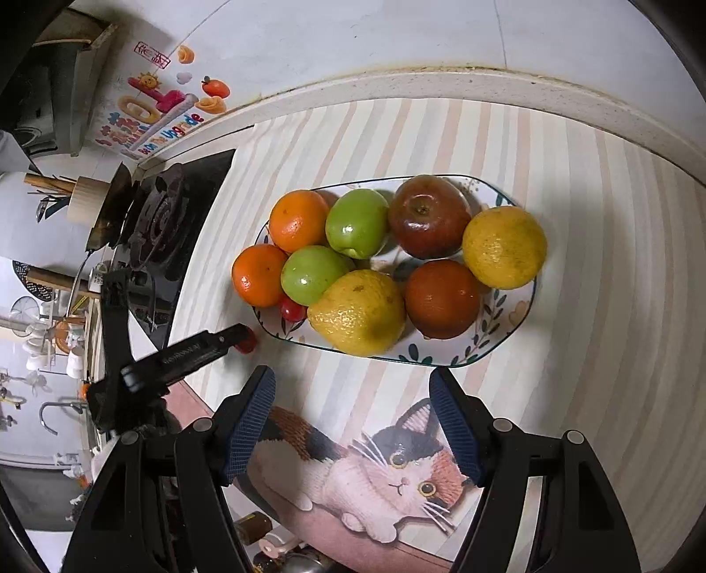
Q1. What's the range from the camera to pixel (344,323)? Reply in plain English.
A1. 0.175 m.

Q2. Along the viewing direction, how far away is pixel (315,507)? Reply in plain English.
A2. 0.229 m or so.

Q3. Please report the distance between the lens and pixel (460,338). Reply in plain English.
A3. About 0.191 m.

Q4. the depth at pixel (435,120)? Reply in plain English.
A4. 0.250 m.

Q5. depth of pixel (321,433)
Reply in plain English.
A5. 0.244 m.

